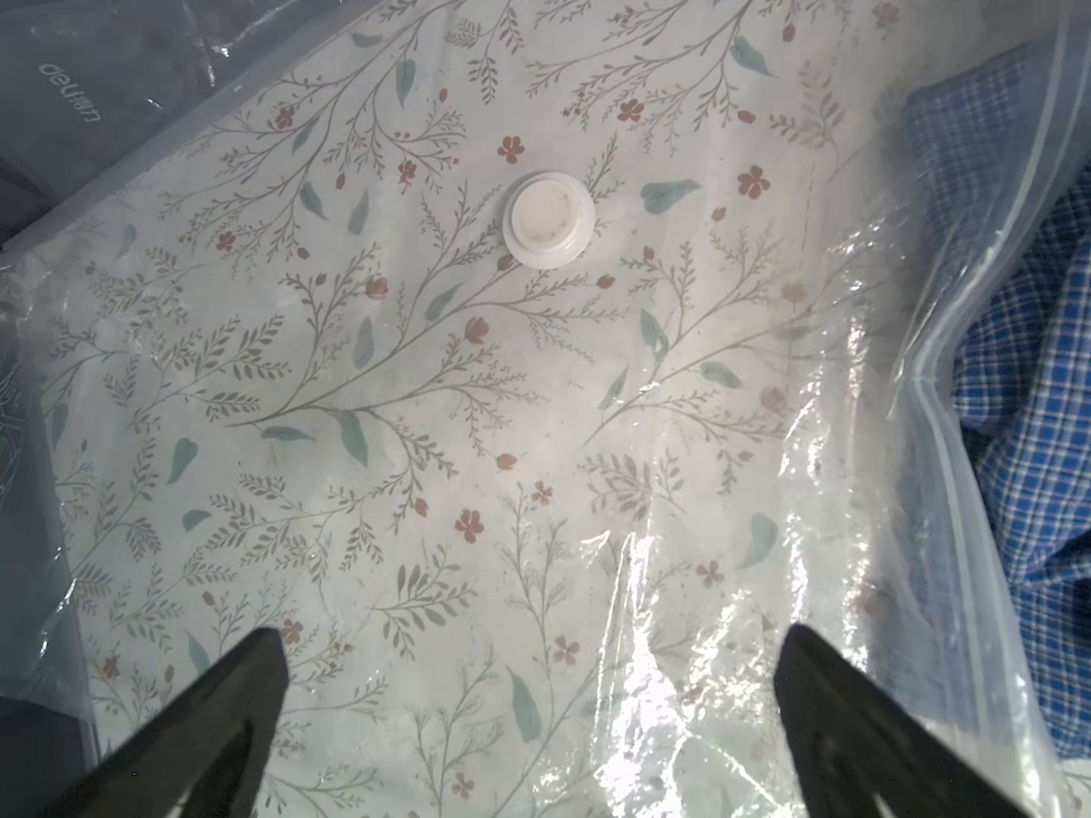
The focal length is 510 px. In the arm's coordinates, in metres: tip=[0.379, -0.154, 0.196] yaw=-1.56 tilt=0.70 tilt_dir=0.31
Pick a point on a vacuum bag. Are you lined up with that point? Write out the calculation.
Vacuum bag: at (353, 384)
Going straight down, the gripper lands at: (612, 536)
Error right in the image ~ -0.157 m
Error up in the image ~ 0.083 m
Image right, in the arm's axes = (cos(yaw), sin(yaw)) = (cos(-1.56), sin(-1.56)) = (0.011, -1.000)
Image up, in the arm's axes = (-sin(yaw), cos(yaw)) = (1.000, 0.011)
Move = error right * image right + error up * image up = -0.157 * (0.011, -1.000) + 0.083 * (1.000, 0.011) = (0.081, 0.158) m
Goal = tip + move = (0.379, -0.154) + (0.081, 0.158) = (0.460, 0.004) m
Length of the move = sqrt(0.081**2 + 0.158**2) = 0.178 m
Lined up (within 0.02 m)? 0.178 >= 0.02, so no
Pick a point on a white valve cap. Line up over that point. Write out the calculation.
White valve cap: at (548, 222)
Going straight down, the gripper lands at: (612, 536)
Error right in the image ~ -0.031 m
Error up in the image ~ 0.167 m
Image right, in the arm's axes = (cos(yaw), sin(yaw)) = (cos(-1.56), sin(-1.56)) = (0.011, -1.000)
Image up, in the arm's axes = (-sin(yaw), cos(yaw)) = (1.000, 0.011)
Move = error right * image right + error up * image up = -0.031 * (0.011, -1.000) + 0.167 * (1.000, 0.011) = (0.167, 0.033) m
Goal = tip + move = (0.379, -0.154) + (0.167, 0.033) = (0.546, -0.121) m
Length of the move = sqrt(0.167**2 + 0.033**2) = 0.170 m
Lined up to begin with (within 0.02 m)? 0.170 >= 0.02, so no
